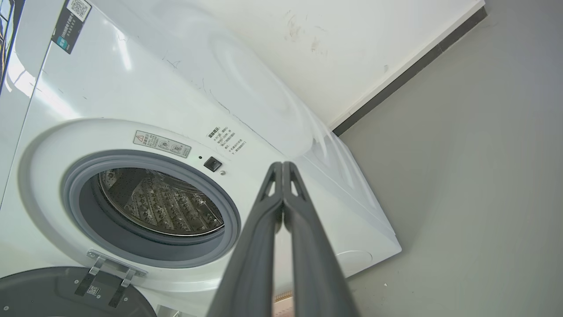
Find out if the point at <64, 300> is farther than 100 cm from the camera no
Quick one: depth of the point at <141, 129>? Approximately 31.9 cm.
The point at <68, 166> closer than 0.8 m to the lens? yes
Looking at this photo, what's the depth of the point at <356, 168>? I'd estimate 75.4 cm.
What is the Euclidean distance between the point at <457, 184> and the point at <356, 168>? approx 29.2 cm
